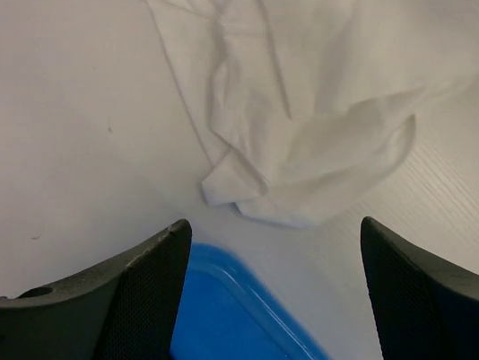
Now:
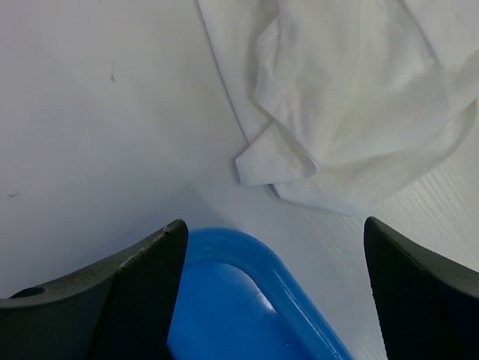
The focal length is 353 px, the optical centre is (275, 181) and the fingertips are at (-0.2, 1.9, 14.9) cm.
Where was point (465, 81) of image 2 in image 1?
[398, 101]
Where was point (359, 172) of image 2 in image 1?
[310, 189]
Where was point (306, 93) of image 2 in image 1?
[253, 120]
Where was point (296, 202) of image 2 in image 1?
[257, 218]
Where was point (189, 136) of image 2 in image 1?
[163, 165]
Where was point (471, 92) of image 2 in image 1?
[404, 110]
